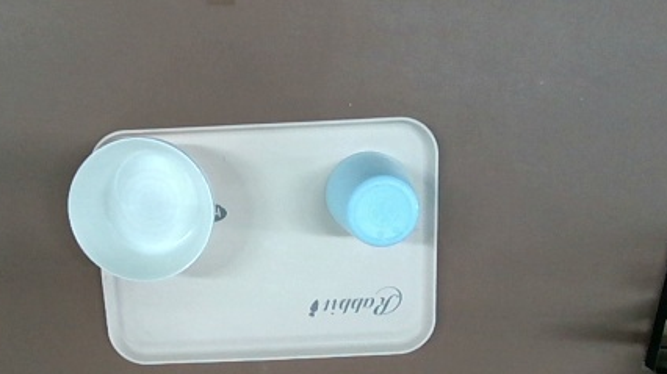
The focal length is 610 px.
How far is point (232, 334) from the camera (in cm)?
58.0
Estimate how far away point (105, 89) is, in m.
0.533
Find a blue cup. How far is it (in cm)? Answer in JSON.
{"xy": [371, 201], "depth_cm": 44.3}
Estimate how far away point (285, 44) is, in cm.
52.2
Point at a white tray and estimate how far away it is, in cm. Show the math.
Location: (277, 263)
Endpoints: (266, 126), (276, 359)
Apparent size = sqrt((276 - 266)^2 + (359 - 126)^2) = 233 px
Physical size ≈ 22.1 cm
Distance from the camera = focal length * physical size / apparent size = 610 * 22.1 / 233 = 57.9 cm
